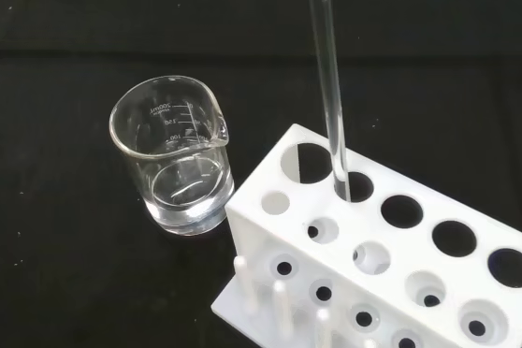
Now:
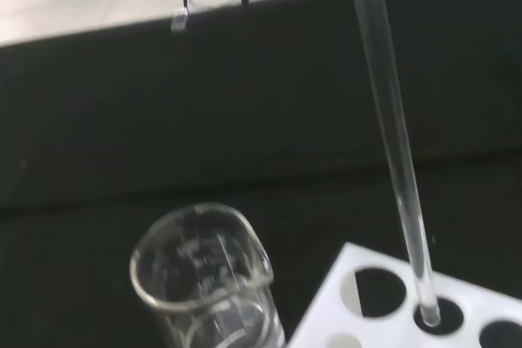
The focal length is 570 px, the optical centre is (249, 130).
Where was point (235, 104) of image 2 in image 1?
out of view
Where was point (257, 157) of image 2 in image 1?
[231, 32]
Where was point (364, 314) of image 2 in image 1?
[297, 179]
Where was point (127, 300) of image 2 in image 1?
[102, 145]
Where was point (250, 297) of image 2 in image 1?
[208, 155]
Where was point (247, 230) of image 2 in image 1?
[211, 101]
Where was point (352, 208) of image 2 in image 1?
[308, 90]
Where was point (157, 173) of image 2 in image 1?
[137, 34]
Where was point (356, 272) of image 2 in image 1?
[299, 146]
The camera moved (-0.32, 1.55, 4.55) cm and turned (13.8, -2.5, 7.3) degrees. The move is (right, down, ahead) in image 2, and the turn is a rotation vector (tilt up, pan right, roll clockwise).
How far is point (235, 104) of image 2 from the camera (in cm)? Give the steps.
Same point in image 1: out of view, so can't triangulate
Depth ≈ 57.2 cm
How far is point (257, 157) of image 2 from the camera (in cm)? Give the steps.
Same point in image 1: (231, 32)
Lens distortion: small
Without the rotation = (231, 32) rotated by (-13.8, 2.5, -7.3) degrees = (253, 171)
Parallax in y = 171 - 157 = 14 px
Pixels from centre = 171 - 130 = 41 px
Depth = (focal length × move down - pixels from centre × move ahead) / parallax = (570 × 1.55 - 41 × 4.55) / 14 = (883.5 - 186.55) / 14 = 696.95 / 14 = 49.8 cm
